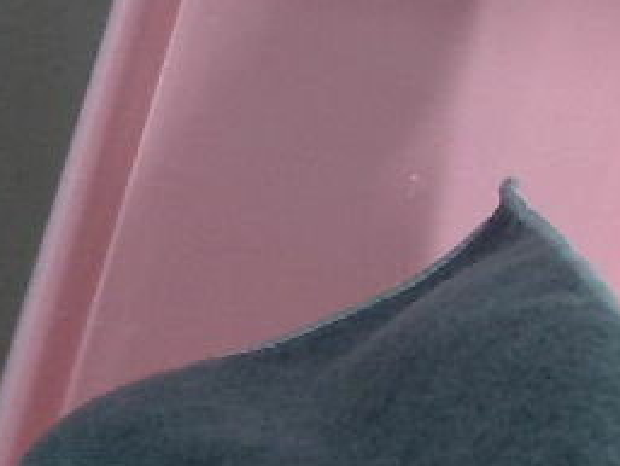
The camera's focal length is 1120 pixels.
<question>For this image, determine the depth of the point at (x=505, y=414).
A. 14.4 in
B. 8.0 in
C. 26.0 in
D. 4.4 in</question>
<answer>B</answer>
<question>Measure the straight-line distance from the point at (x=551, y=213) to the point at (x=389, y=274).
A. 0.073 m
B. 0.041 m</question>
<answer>A</answer>
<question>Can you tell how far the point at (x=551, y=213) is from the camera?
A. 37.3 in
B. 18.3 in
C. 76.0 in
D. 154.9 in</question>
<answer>B</answer>
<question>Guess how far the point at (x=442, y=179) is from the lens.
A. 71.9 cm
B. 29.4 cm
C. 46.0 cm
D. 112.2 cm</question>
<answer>C</answer>
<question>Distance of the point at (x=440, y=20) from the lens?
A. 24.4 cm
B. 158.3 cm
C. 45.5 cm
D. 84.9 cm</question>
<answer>C</answer>
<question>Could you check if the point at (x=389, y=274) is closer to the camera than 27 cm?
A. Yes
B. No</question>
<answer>B</answer>
